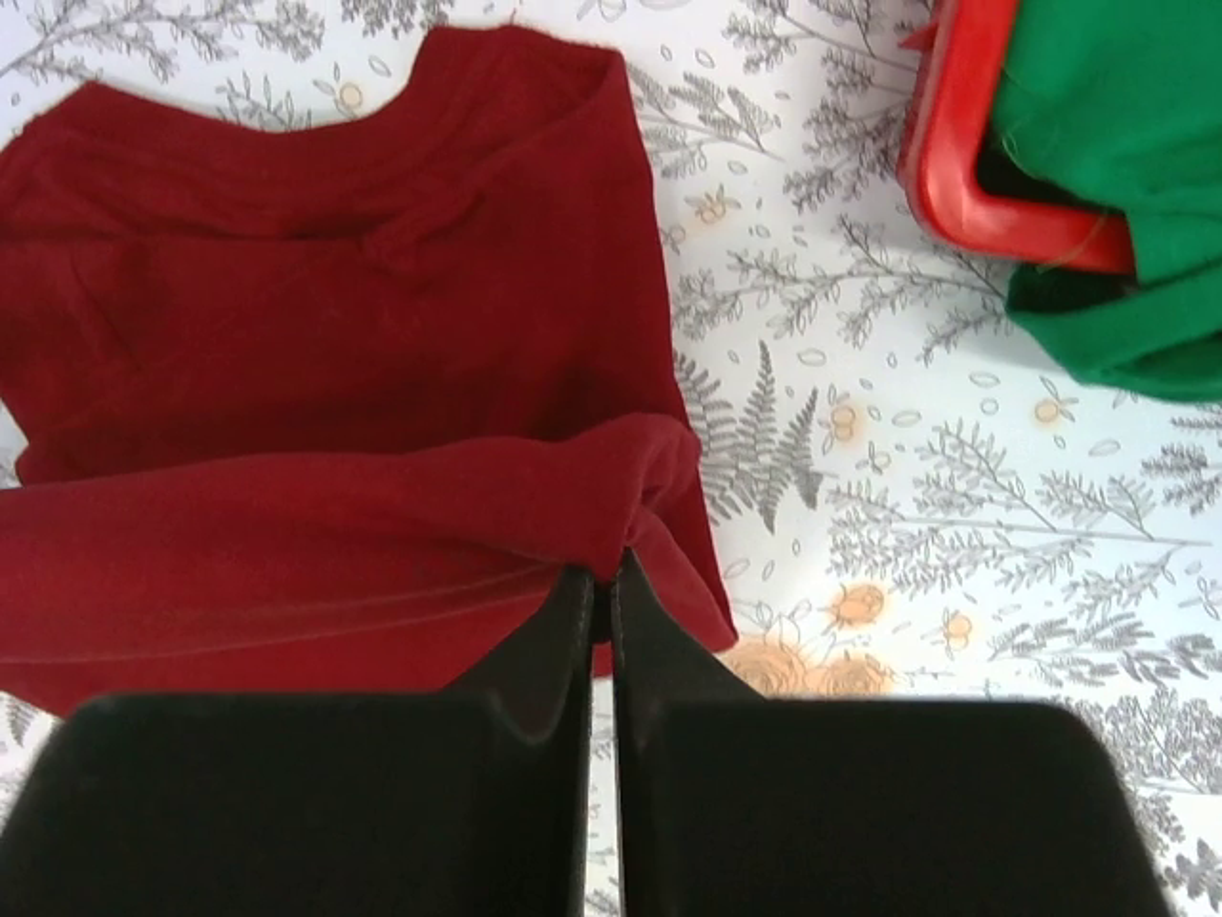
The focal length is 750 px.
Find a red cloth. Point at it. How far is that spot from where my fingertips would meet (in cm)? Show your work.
Where the fingertips would meet: at (604, 563), depth ≈ 14.9 cm
Red cloth: at (337, 381), depth ≈ 28.0 cm
Ahead = object depth − fingertip depth = 28.0 − 14.9 = 13.1 cm
Right of the fingertips ≈ -10.1 cm
Down from the fingertips ≈ -5.1 cm
Straight-line distance = √(ahead² + right² + down²) = √(13.1² + (-10.1)² + (-5.1)²) = 17.3 cm
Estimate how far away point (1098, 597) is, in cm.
31.3
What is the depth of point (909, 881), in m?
0.029
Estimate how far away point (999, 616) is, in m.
0.317
